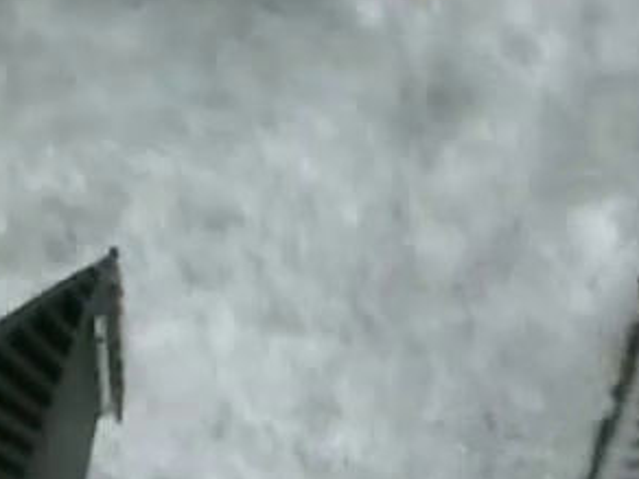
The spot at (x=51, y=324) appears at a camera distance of 11.5 cm.
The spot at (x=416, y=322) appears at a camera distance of 18.3 cm.
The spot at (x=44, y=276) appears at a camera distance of 17.0 cm.
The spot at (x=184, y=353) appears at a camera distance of 17.7 cm.
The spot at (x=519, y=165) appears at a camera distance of 18.0 cm.
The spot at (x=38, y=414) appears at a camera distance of 10.2 cm.
